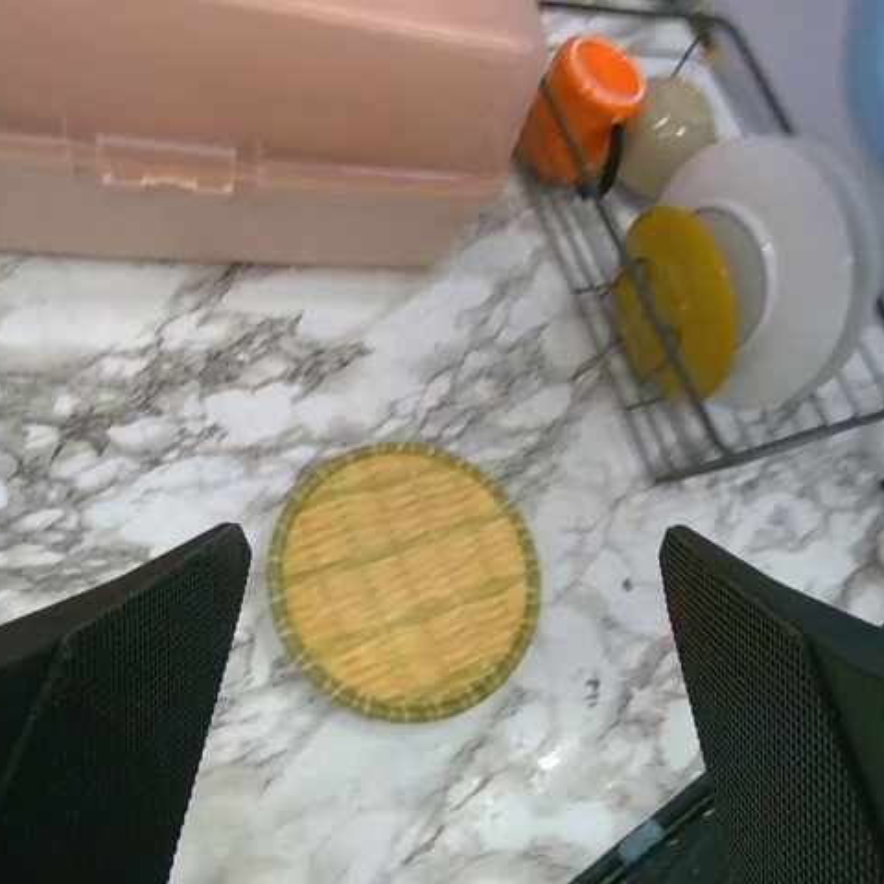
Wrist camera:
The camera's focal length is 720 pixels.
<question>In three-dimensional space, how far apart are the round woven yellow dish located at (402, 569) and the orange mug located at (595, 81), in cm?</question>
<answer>40.7 centimeters</answer>
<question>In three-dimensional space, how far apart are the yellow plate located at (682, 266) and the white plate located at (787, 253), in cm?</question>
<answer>7.2 centimeters</answer>
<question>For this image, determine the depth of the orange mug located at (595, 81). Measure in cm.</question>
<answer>56.7 centimeters</answer>
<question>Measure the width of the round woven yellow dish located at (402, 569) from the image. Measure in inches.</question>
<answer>6.9 inches</answer>
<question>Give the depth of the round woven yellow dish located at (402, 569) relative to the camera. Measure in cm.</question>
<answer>46.9 centimeters</answer>
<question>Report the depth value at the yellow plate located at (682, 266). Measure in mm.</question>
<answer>509 millimeters</answer>
